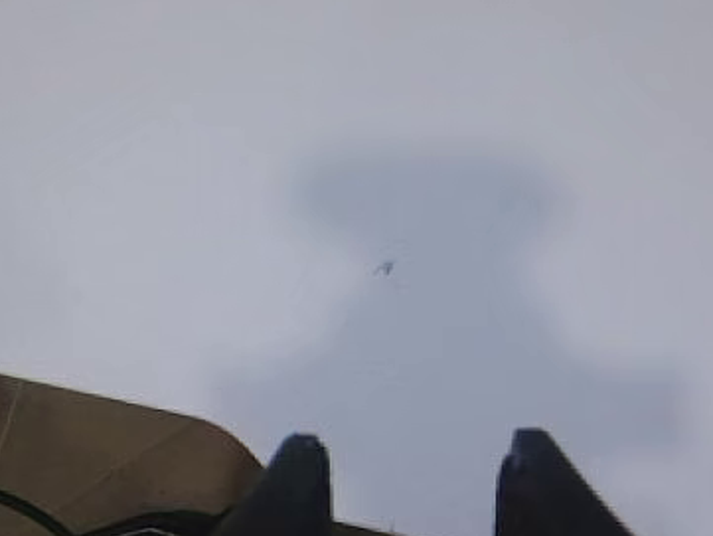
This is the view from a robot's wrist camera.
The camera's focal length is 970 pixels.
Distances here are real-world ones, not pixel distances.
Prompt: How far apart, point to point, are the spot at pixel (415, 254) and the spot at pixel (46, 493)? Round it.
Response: Straight line: 72 cm.

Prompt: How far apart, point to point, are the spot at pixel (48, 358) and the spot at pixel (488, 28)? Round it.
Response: Straight line: 22 cm.

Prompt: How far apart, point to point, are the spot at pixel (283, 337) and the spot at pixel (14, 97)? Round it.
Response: Straight line: 16 cm.

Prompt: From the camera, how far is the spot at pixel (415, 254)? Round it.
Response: Roughly 38 cm from the viewpoint.

